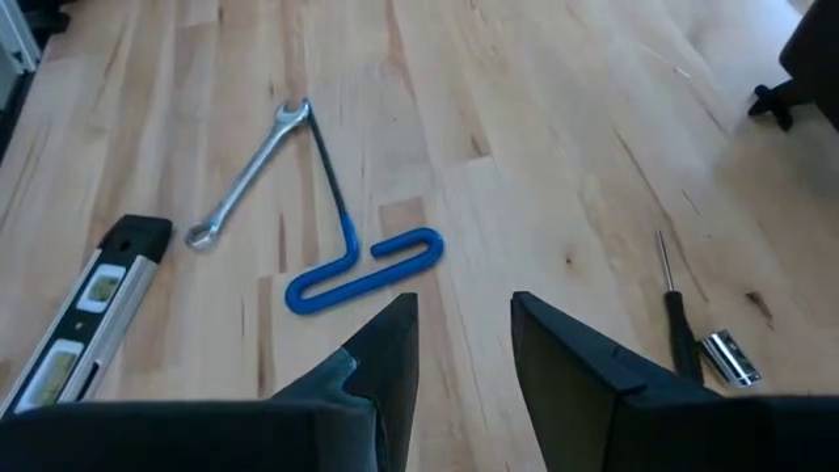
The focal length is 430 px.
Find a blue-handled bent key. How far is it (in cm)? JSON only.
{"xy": [380, 277], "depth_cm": 26.4}
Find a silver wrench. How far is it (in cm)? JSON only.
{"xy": [249, 171], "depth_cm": 31.8}
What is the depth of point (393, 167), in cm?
31.0
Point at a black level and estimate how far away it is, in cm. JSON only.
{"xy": [85, 315], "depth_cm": 26.9}
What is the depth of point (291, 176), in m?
0.318
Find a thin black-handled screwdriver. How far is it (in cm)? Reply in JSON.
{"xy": [675, 315], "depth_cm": 23.5}
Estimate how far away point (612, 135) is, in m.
0.299
